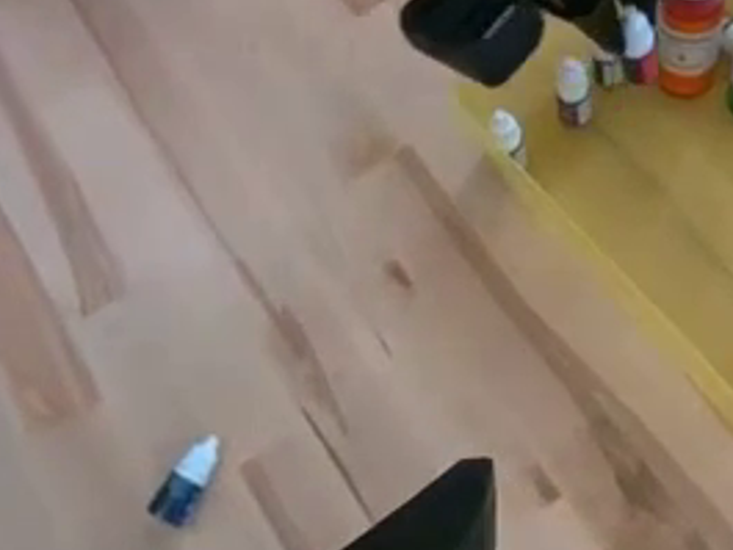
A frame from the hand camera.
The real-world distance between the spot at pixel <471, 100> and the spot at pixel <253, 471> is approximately twenty-three centimetres.
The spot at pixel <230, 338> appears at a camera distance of fifty-two centimetres.
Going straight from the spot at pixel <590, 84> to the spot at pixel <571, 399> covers nineteen centimetres.
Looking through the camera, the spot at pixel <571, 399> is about forty-six centimetres away.
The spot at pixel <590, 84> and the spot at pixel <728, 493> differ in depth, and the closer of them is the spot at pixel <728, 493>.
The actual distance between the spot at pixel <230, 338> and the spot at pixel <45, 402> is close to eleven centimetres.
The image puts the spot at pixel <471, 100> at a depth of forty-nine centimetres.
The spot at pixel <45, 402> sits fifty-four centimetres from the camera.
